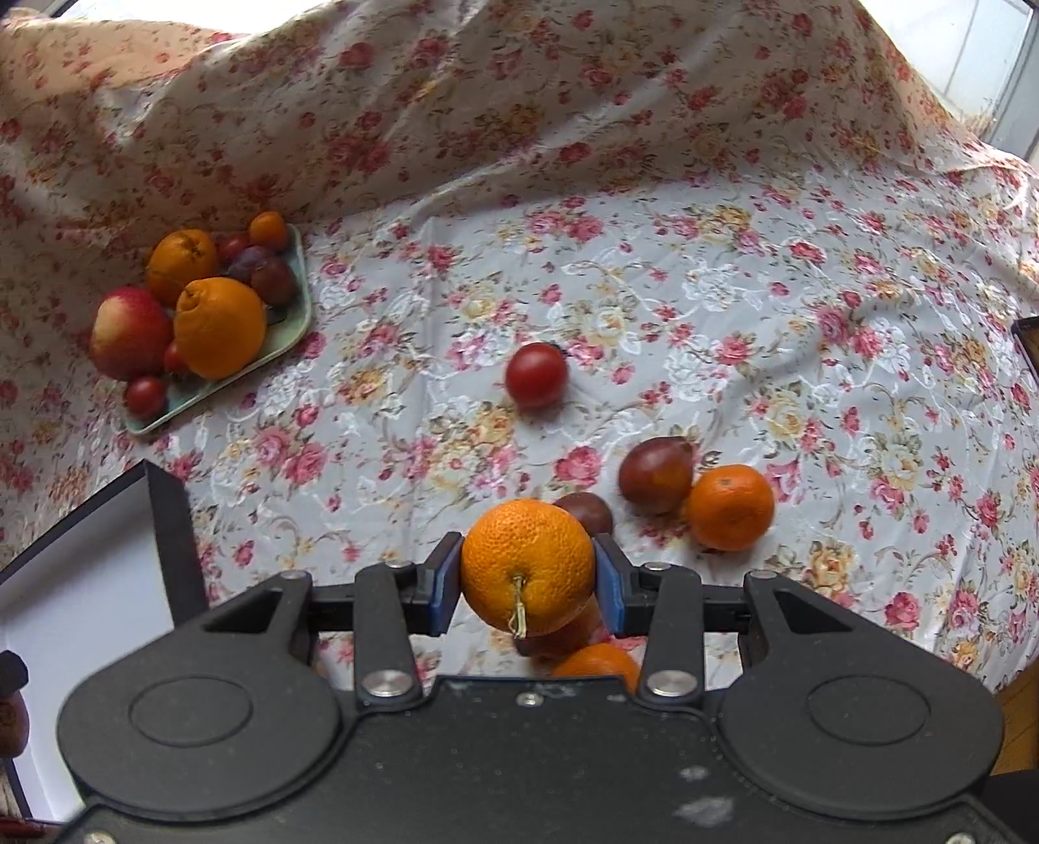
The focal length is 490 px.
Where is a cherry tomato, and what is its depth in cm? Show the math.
Position in the image: (536, 373)
Edge pixels: (536, 342), (536, 408)
Size in pixels = 408 - 342 = 66 px
Physical size ~ 3.4 cm
Distance from the camera = focal length * physical size / size in pixels = 490 * 3.4 / 66 = 25.2 cm
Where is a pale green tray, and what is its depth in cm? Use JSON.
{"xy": [286, 323], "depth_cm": 30.5}
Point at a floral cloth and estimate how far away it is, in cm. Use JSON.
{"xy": [770, 259], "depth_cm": 29.7}
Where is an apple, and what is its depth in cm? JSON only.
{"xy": [131, 335], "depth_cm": 25.2}
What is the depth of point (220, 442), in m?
0.269
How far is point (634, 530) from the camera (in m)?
0.227
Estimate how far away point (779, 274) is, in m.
0.290
